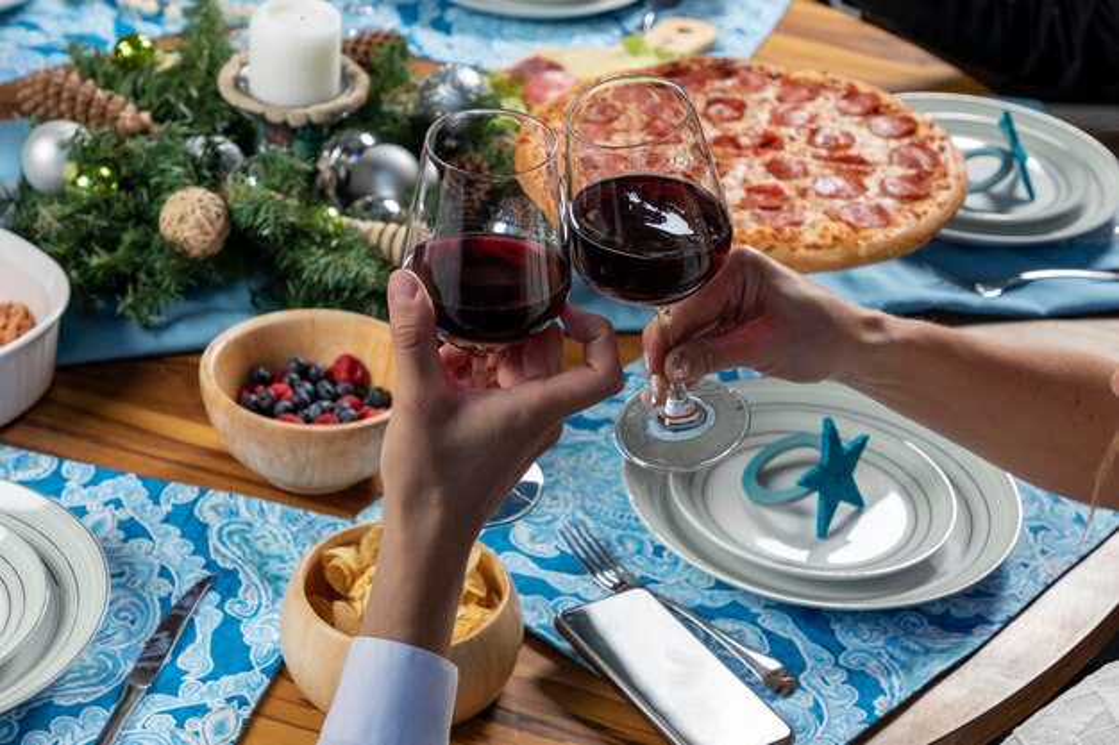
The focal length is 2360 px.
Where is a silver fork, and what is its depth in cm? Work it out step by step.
Pixel: (628, 581)
Edge pixels: (560, 531), (796, 688)
Apparent span = √((796 - 560)² + (688 - 531)²) = 283 px
Real span ≈ 18.0 cm
Depth = focal length · real span / apparent span = 2360 · 18.0 / 283 = 150.1 cm
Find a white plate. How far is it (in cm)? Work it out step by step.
Pixel: (891, 590)
Edge pixels: (633, 504), (1019, 518)
Apparent span = √((1019 - 633)² + (518 - 504)²) = 386 px
Real span ≈ 25.1 cm
Depth = focal length · real span / apparent span = 2360 · 25.1 / 386 = 153.5 cm
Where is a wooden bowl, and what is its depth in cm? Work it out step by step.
Pixel: (333, 645)
Edge pixels: (281, 624), (519, 649)
Apparent span = √((519 - 281)² + (649 - 624)²) = 239 px
Real span ≈ 13.8 cm
Depth = focal length · real span / apparent span = 2360 · 13.8 / 239 = 136.3 cm
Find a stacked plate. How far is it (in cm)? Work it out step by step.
Pixel: (866, 547)
Edge pixels: (630, 497), (1019, 518)
Apparent span = √((1019 - 630)² + (518 - 497)²) = 390 px
Real span ≈ 25.5 cm
Depth = focal length · real span / apparent span = 2360 · 25.5 / 390 = 154.3 cm
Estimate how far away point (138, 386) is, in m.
1.658
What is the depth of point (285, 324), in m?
1.608
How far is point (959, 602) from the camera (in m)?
1.496
